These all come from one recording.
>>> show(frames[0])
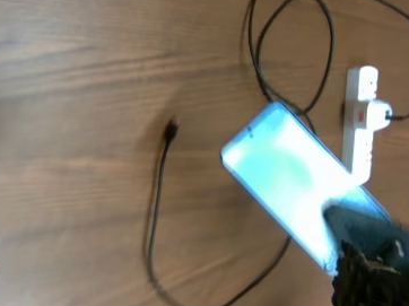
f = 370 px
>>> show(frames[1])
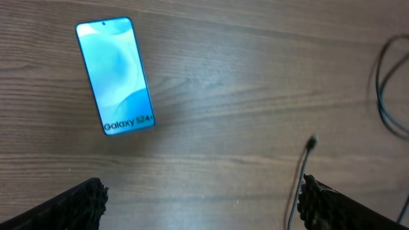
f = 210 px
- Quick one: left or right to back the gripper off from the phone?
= right
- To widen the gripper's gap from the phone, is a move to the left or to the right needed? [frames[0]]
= left
